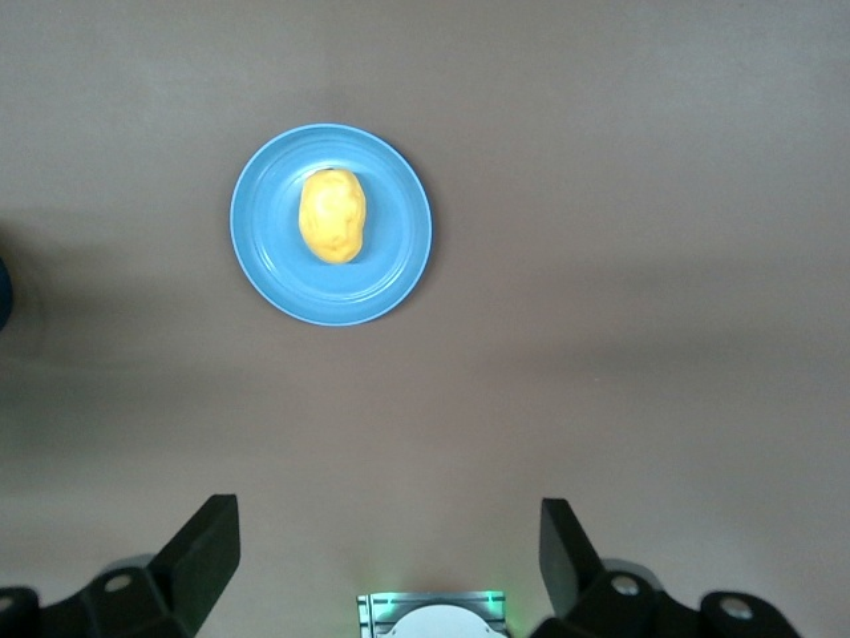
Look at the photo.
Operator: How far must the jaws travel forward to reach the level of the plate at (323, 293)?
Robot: Around 386 millimeters to go.
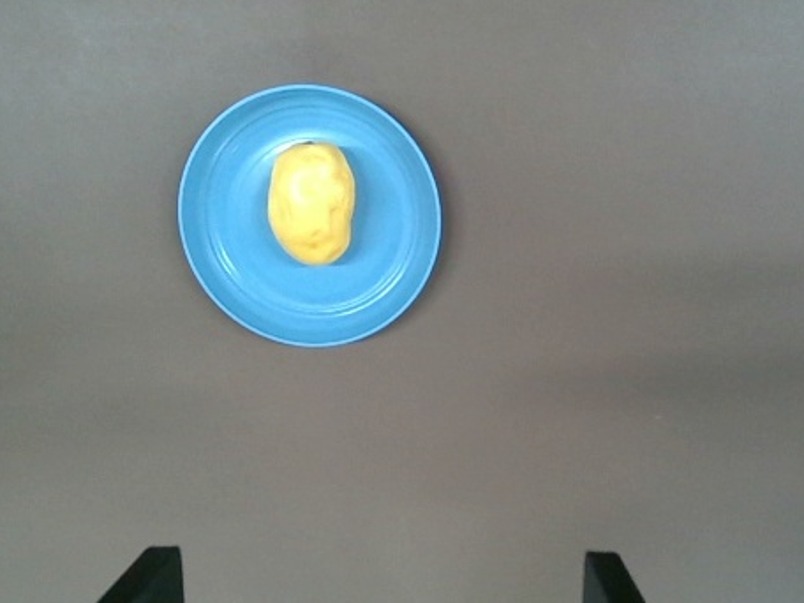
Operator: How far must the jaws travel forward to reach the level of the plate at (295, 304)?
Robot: Around 392 millimeters to go.
